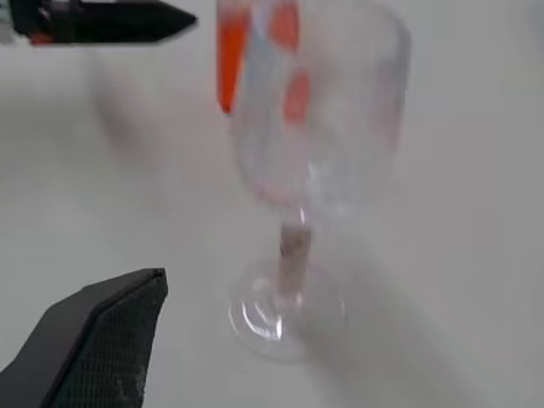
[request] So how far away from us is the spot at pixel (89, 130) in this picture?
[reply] Roughly 42.4cm from the viewpoint.
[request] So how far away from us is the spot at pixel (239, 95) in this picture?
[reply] Roughly 22.5cm from the viewpoint.
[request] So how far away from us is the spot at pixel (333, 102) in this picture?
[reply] Roughly 20.2cm from the viewpoint.
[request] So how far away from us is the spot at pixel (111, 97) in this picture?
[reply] Roughly 45.3cm from the viewpoint.
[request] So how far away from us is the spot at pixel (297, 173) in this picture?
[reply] Roughly 22.3cm from the viewpoint.
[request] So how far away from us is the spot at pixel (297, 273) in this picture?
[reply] Roughly 29.2cm from the viewpoint.
